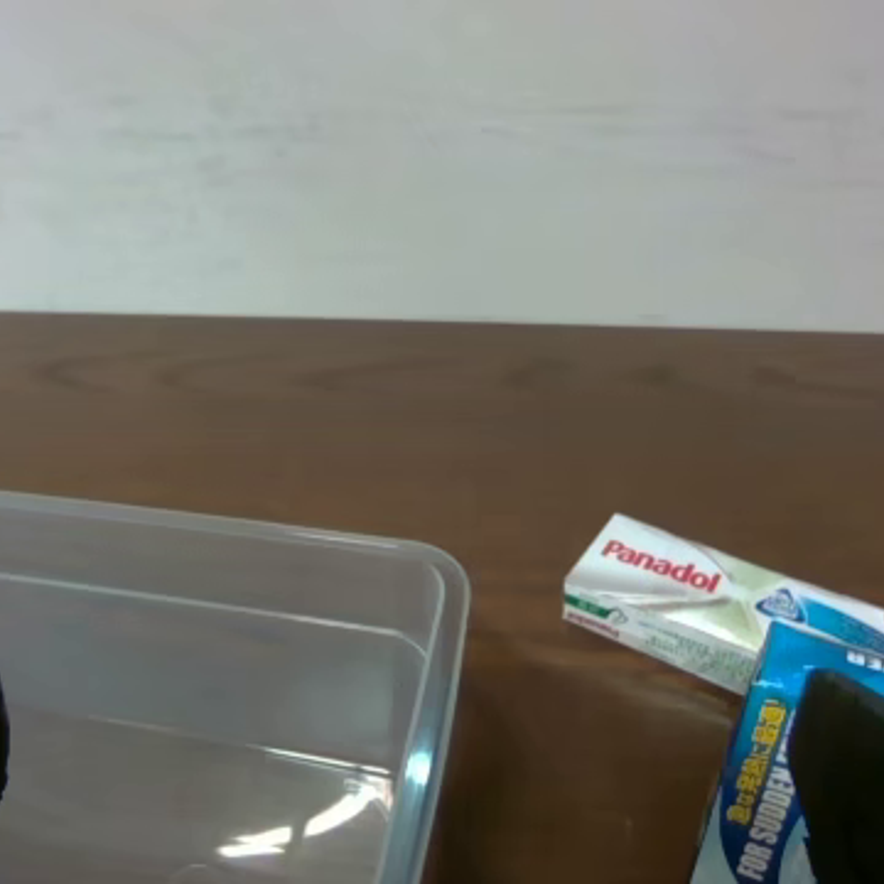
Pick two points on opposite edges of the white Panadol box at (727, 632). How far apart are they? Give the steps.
True size ≈ 5.0 cm
Edge pixels: (710, 682), (751, 566)
Size in pixels = √((751 − 710)² + (682 − 566)²) = 123 px
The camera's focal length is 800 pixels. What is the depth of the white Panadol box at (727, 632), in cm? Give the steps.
Depth = focal length × true size ÷ size in pixels = 800 × 5.0 ÷ 123 = 32.5 cm
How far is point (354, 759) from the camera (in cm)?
28.5
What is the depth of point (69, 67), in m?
0.544
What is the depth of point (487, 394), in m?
0.523
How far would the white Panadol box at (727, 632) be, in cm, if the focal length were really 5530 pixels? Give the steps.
Depth = focal length × true size ÷ size in pixels = 5530 × 5.0 ÷ 123 = 224.8 cm
